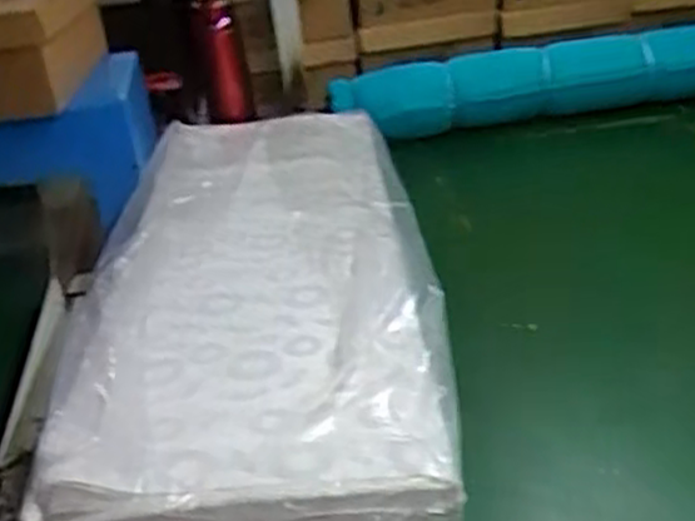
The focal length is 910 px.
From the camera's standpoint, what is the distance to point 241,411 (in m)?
0.75

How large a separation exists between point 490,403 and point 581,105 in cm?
73.1

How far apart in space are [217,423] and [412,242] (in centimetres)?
35.0

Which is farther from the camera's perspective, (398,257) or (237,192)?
(237,192)

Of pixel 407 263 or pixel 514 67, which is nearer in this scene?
pixel 407 263

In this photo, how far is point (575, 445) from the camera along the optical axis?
37.99 inches

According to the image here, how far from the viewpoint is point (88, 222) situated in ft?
4.33

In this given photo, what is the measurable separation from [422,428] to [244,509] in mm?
154

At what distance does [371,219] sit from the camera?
42.21 inches

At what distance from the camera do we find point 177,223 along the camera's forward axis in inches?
43.27

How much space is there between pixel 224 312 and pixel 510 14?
1.05 meters

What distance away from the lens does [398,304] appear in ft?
2.94

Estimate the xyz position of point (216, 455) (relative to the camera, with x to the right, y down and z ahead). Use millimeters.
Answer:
(-103, 153, 709)

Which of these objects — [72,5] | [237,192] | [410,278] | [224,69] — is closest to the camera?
[410,278]

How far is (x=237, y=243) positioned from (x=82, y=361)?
0.887 ft

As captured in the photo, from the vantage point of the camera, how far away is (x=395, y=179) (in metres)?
1.26

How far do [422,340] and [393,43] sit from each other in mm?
1266

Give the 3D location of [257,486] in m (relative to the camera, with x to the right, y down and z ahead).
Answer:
(-0.066, 0.164, 0.656)

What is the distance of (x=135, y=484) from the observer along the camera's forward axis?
662mm

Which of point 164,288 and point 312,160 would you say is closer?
point 164,288

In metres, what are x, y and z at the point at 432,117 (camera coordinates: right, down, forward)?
(0.151, -0.254, 1.643)

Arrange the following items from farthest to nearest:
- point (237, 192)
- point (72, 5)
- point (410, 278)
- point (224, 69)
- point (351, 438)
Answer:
point (224, 69)
point (237, 192)
point (72, 5)
point (410, 278)
point (351, 438)

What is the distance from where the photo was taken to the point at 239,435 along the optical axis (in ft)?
2.38
